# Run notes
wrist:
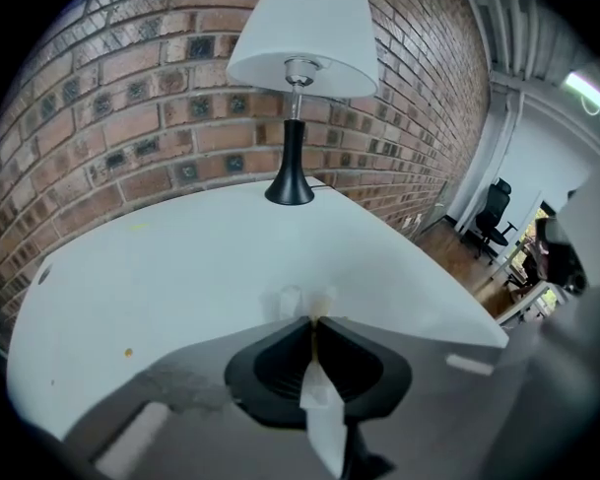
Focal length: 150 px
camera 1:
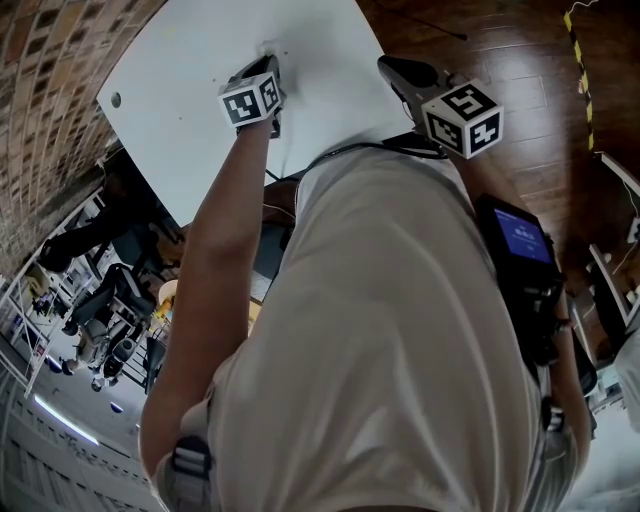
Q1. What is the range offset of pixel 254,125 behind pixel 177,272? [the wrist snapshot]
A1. 0.125 metres

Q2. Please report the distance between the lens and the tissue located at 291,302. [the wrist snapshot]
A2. 0.132 metres

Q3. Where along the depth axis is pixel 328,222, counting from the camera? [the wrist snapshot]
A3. 0.227 metres

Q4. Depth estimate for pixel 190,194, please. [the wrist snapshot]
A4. 0.277 metres

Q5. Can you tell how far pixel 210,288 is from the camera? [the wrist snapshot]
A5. 0.128 metres

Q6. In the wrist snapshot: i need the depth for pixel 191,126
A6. 0.207 metres

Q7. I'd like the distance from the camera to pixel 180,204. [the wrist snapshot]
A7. 0.246 metres

